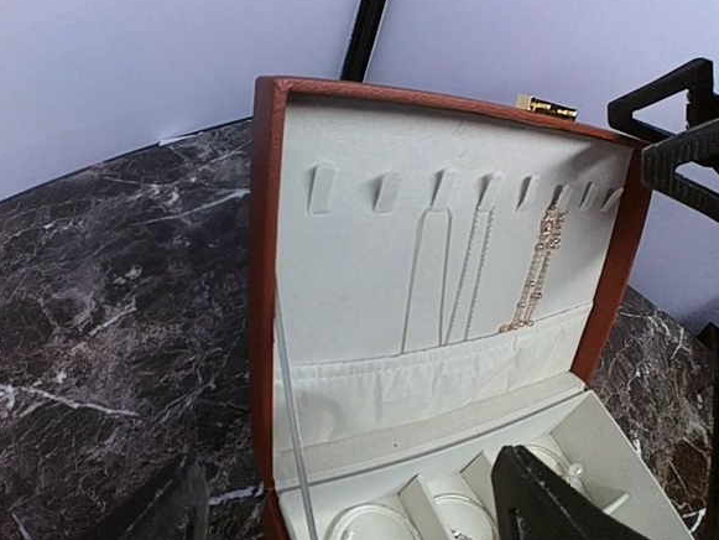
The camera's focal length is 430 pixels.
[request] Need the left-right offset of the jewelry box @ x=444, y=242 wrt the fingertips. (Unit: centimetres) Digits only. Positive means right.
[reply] 4.0
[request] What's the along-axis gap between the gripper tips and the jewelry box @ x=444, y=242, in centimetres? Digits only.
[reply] 10.0
